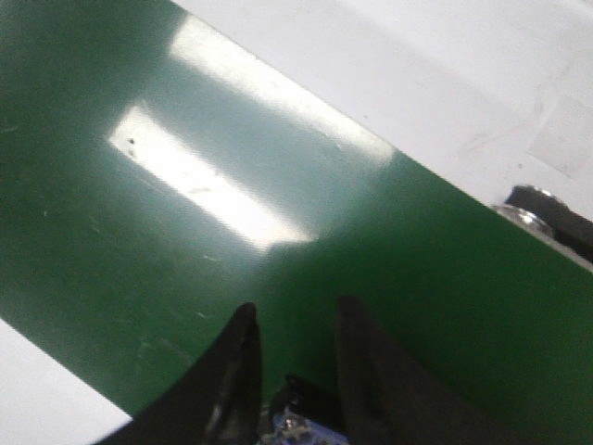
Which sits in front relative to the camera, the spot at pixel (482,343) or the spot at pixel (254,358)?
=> spot at pixel (254,358)
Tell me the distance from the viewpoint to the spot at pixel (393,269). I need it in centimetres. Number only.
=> 17.8
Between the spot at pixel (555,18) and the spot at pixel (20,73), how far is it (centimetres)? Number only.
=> 27.4
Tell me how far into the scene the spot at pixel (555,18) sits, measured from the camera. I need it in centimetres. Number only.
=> 25.8
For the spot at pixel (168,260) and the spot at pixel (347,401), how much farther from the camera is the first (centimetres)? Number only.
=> 8.0
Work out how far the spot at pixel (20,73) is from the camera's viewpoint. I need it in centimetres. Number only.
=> 19.4
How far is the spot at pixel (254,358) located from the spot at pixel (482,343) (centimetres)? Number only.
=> 11.1
